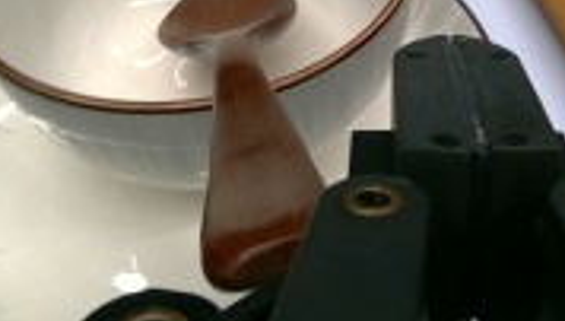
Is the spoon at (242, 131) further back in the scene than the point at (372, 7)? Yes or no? no
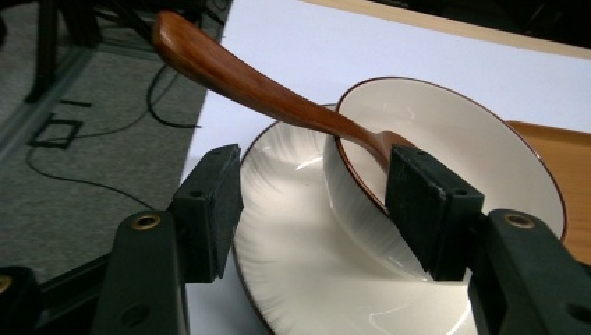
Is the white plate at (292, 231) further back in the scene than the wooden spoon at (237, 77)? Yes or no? yes
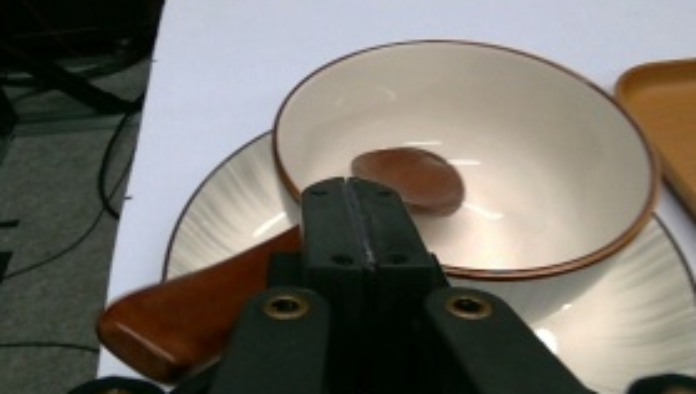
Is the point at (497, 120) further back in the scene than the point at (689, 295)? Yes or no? yes
